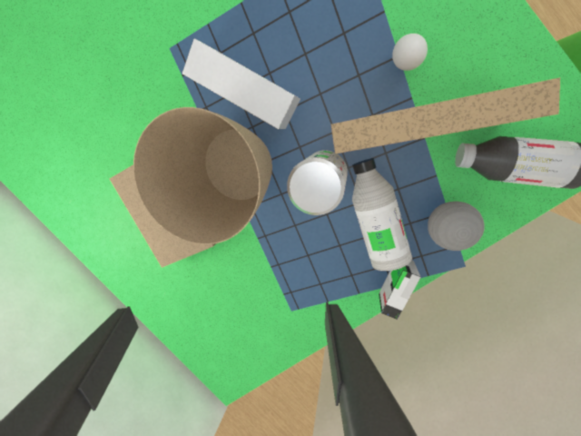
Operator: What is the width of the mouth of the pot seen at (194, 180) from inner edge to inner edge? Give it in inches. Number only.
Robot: 6.2
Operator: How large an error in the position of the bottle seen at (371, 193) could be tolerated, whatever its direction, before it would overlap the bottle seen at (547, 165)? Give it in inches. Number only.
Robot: 3.2
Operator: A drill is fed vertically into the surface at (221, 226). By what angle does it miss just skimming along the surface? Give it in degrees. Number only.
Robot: 9
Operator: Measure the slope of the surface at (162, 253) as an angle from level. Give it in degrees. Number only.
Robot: 0
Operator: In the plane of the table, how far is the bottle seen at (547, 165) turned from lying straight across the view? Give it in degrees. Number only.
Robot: 5
